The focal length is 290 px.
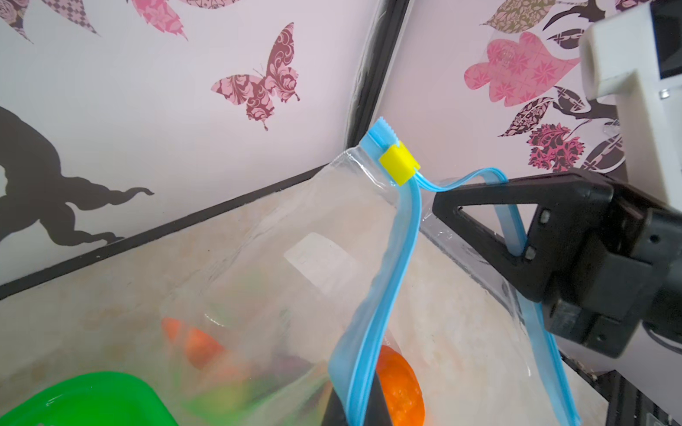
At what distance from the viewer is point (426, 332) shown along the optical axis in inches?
19.71

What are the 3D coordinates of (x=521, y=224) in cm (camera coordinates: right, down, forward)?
(11.0, 0.7, 17.2)

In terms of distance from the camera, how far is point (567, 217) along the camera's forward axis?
0.470ft

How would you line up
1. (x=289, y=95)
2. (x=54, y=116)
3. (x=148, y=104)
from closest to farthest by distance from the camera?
(x=54, y=116), (x=148, y=104), (x=289, y=95)

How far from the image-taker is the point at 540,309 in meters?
0.168

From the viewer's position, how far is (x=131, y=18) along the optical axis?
0.363m

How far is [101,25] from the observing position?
1.144 ft

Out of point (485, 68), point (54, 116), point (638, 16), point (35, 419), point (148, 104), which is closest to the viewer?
point (638, 16)

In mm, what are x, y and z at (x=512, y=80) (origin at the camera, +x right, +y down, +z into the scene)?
(304, -219, 505)

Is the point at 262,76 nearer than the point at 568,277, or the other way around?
the point at 568,277

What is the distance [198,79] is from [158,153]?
0.129m

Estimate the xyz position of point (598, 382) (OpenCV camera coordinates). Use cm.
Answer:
(49.9, 30.7, 53.6)

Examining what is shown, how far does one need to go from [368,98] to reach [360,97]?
25 mm

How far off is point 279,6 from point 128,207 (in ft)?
1.283

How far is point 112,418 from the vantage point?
300mm

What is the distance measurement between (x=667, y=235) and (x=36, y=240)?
2.084 ft

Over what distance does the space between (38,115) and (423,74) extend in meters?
0.617

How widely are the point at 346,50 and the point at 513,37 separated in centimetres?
31.8

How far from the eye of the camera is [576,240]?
142mm

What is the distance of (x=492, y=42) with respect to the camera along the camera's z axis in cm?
50.8

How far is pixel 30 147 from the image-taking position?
0.370 m

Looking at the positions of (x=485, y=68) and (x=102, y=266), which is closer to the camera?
(x=102, y=266)

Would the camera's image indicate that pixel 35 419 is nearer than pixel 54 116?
Yes
